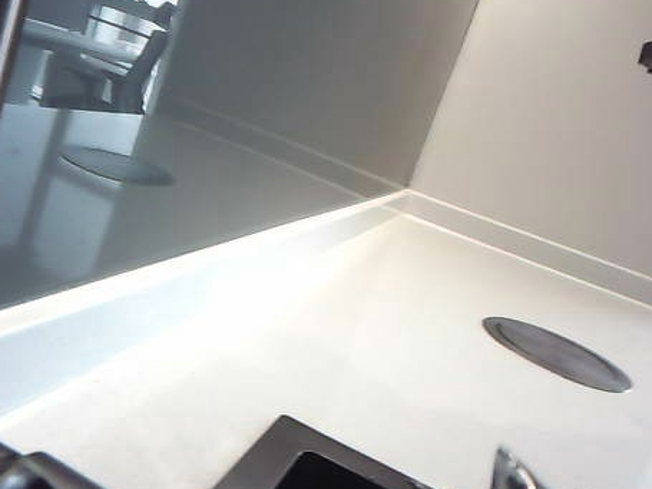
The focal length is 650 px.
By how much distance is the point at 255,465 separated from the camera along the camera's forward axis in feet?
1.156

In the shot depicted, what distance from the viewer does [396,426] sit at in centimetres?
46.0

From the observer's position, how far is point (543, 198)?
1.244 m

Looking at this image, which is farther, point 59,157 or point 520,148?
point 520,148

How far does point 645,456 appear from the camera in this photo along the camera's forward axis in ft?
1.827

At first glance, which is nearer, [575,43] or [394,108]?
[394,108]

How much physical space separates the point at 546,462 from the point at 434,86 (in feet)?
2.694

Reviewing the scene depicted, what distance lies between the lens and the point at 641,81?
1.171 metres

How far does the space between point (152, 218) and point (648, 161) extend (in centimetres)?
102.2

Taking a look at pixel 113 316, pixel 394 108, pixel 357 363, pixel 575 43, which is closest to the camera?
pixel 113 316

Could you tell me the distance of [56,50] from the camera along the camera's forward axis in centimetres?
30.5

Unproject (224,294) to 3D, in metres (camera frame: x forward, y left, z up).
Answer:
(0.561, 0.088, -0.043)

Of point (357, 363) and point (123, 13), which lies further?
point (357, 363)

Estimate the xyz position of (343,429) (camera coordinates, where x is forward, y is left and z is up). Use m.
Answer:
(0.430, -0.011, -0.120)

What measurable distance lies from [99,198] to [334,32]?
0.352m

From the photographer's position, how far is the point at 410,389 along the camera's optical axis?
52.7 centimetres

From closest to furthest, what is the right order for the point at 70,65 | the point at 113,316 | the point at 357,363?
the point at 70,65, the point at 113,316, the point at 357,363

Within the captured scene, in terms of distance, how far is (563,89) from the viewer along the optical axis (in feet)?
3.977

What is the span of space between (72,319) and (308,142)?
37.6cm

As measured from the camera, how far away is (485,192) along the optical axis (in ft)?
4.185

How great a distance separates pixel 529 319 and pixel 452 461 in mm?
460

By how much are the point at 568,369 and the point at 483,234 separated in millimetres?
602

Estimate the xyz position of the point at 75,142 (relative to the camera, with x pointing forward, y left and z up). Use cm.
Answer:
(34.4, 13.5, 5.5)
